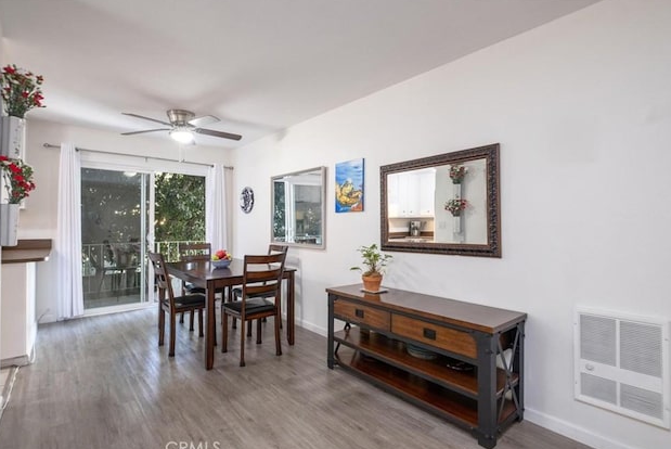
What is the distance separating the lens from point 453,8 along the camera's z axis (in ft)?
6.51

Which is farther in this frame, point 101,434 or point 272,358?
point 272,358

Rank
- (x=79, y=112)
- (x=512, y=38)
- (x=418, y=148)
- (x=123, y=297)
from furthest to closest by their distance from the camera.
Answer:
(x=123, y=297)
(x=79, y=112)
(x=418, y=148)
(x=512, y=38)

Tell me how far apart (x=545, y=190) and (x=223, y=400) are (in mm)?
2576

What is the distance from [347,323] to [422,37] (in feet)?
7.54

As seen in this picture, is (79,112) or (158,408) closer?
(158,408)

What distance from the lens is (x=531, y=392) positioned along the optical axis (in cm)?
217

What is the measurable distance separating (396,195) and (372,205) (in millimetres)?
325

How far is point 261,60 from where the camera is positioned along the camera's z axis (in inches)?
103

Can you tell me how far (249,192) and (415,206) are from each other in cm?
314

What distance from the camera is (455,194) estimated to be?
8.39ft

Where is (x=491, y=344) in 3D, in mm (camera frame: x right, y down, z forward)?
(875, 671, 1898)

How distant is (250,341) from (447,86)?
10.2 feet

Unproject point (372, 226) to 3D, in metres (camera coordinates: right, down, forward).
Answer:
(0.36, 0.02, 3.29)

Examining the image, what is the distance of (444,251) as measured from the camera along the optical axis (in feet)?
8.59

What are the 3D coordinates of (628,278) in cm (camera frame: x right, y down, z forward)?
(156, 29, 181)

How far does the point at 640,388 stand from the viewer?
176 centimetres

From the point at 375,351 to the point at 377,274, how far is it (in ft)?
1.98

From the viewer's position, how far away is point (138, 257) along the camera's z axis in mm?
4981

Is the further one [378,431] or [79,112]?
[79,112]

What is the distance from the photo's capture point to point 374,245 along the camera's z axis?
3058 millimetres

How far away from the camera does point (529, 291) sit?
7.14 ft

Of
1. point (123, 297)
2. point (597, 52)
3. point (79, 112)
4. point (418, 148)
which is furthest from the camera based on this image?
point (123, 297)
